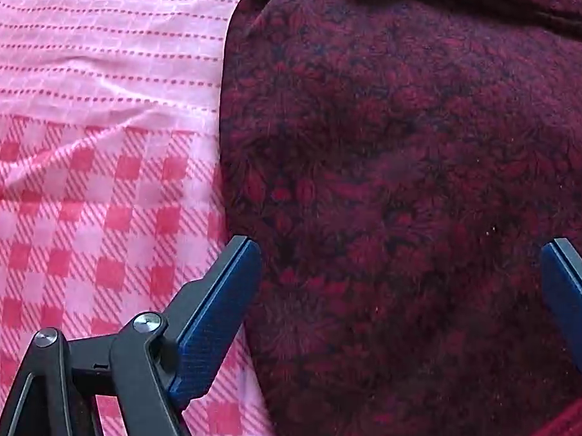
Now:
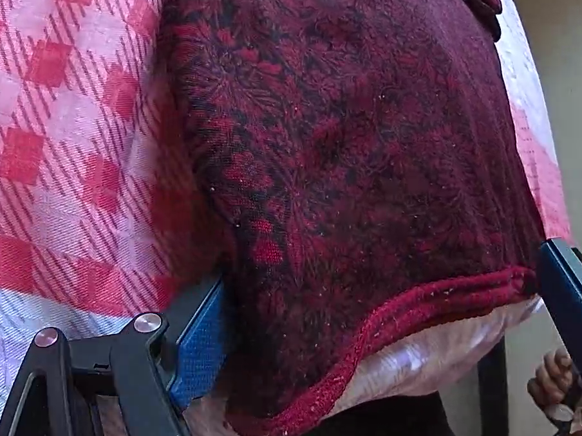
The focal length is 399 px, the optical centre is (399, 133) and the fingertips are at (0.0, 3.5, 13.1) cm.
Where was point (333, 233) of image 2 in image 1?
[441, 403]
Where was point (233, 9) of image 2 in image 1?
[289, 246]
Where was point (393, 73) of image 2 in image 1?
[499, 196]
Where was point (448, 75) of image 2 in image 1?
[569, 154]
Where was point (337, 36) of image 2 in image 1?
[419, 197]
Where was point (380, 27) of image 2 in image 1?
[467, 157]
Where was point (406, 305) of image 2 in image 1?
[564, 425]
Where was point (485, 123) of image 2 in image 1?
out of view
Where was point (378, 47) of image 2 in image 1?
[472, 180]
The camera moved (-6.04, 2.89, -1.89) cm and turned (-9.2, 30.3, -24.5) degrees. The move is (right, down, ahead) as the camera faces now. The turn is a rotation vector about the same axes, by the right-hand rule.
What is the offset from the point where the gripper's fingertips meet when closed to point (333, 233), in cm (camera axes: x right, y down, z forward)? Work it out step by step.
In image 1: (441, 403)
Lens distortion: significant, but it mostly cancels in the depth
Corrected for the turn = (441, 403) rotated by (9.2, -30.3, 24.5) degrees = (115, 299)
Disparity in x = 115 - 333 = -218 px
Pixels from centre = 115 - 399 = -284 px
Depth = (focal length * move right - pixels from centre * move ahead) / disparity = (399 * (-6.04) - (-284) * (-1.89)) / (-218) = (-2409.96 - 536.76) / (-218) = -2946.72 / (-218) = 13.5 cm
Right of the camera = (x - centre x) * depth / focal length = (333 - 399) * 13.5 / 399 = -2.2 cm
Down from the camera = (y - centre y) * depth / focal length = (233 - 133) * 13.5 / 399 = 3.4 cm
From the fingertips = (right, down, depth) - fingertips = (-2.2, 3.4, 13.5) - (0.0, 3.5, 13.1) = (-2.2, -0.1, 0.4) cm
Is that point where the fingertips would close? maybe
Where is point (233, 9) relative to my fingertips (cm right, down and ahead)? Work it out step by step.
In image 1: (289, 246)
Lens distortion: significant, but it mostly cancels in the depth
Corrected for the turn = (289, 246) rotated by (9.2, -30.3, 24.5) degrees = (-39, 78)
Disparity in x = -39 - 233 = -272 px
Pixels from centre = -39 - 399 = -438 px
Depth = (focal length * move right - pixels from centre * move ahead) / disparity = (399 * (-6.04) - (-438) * (-1.89)) / (-272) = (-2409.96 - 827.82) / (-272) = -3237.78 / (-272) = 11.9 cm
Right of the camera: about -5.5 cm
Down from the camera: about -4.1 cm
From the fingertips = (right, down, depth) - fingertips = (-5.5, -4.1, 11.9) - (0.0, 3.5, 13.1) = (-5.5, -7.6, -1.2) cm
Is that point where the fingertips would close? no
